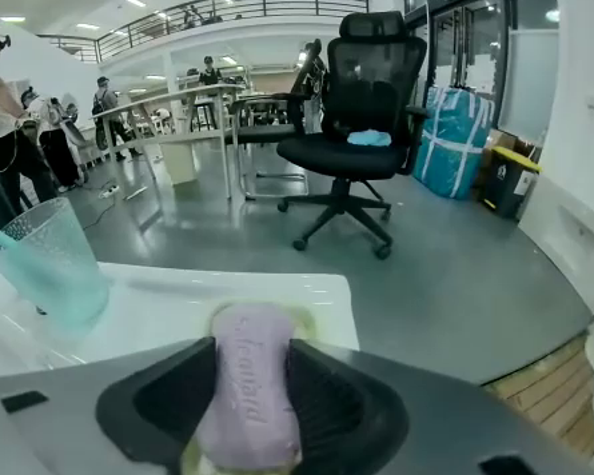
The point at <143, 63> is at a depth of 2.91 m.
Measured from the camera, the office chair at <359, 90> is 0.90 m away.
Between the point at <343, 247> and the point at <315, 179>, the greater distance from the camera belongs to the point at <315, 179>.
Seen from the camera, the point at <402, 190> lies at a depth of 1.65 m.
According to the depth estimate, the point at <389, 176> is 0.66 m from the camera.
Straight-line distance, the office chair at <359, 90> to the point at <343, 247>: 0.80 m.
